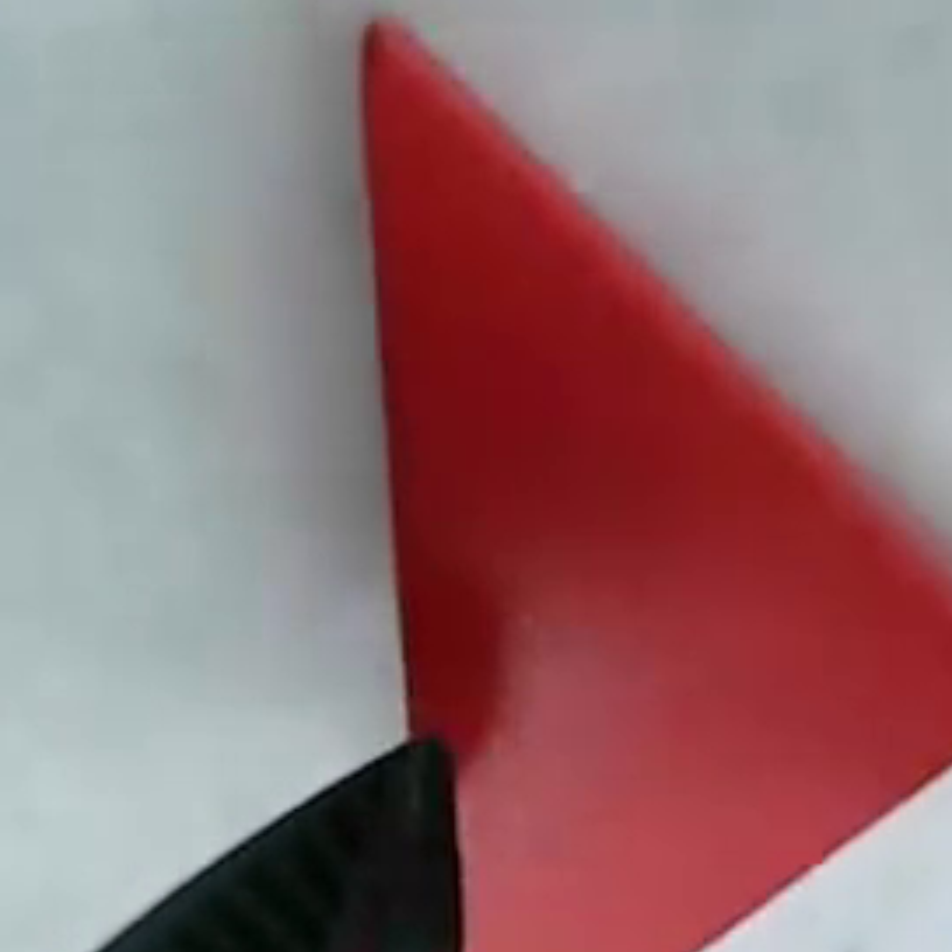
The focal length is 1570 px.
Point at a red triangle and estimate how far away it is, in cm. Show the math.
Pixel: (687, 656)
Opposite edges: (401, 575), (913, 535)
Apparent size = √((913 − 401)² + (575 − 535)²) = 514 px
Real size ≈ 4.0 cm
Depth = focal length × real size ÷ apparent size = 1570 × 4.0 ÷ 514 = 12.2 cm
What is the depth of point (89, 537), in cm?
12.4
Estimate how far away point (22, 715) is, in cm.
13.1
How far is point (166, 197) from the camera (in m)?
0.11
